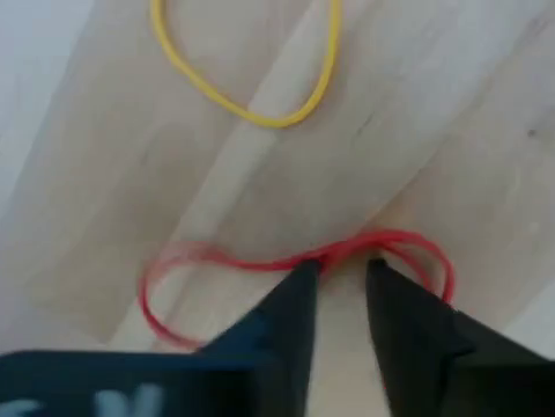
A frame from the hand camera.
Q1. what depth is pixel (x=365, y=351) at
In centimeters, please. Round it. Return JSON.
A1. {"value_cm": 10}

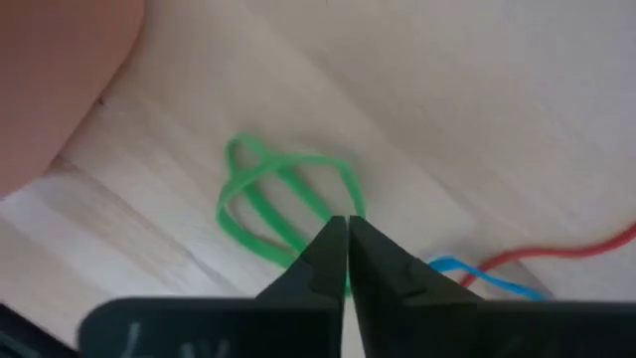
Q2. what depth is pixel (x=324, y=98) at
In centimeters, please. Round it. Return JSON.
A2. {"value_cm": 11}

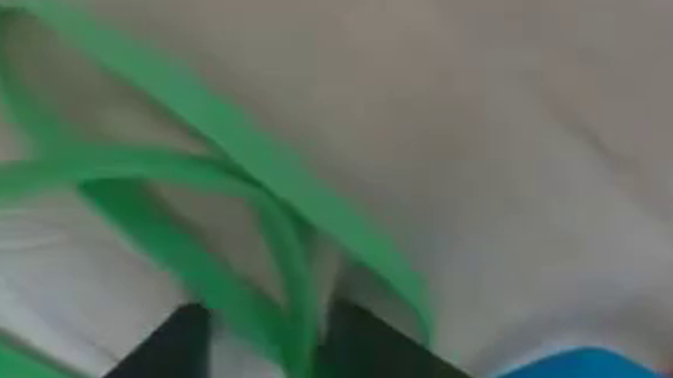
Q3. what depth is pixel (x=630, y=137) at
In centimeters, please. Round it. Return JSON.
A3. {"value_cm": 10}

